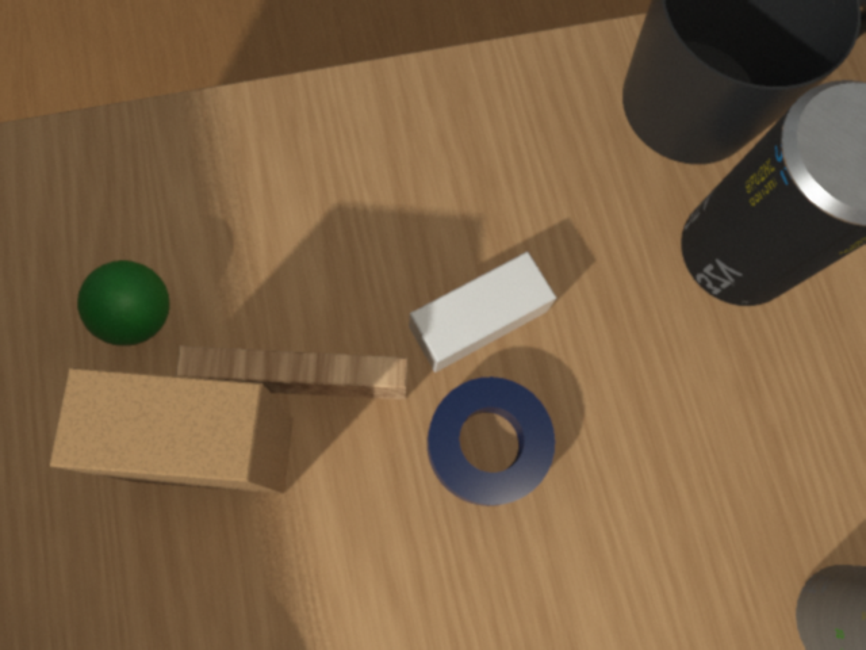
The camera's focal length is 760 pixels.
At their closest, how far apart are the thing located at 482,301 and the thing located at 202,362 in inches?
0.5 inches.

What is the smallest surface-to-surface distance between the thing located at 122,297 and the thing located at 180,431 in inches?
1.1 inches.

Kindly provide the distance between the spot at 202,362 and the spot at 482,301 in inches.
5.5 inches.

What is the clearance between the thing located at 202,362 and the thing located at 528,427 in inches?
0.7 inches.

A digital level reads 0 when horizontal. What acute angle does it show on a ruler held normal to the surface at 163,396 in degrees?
90°.

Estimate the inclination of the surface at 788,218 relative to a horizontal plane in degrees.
90°.

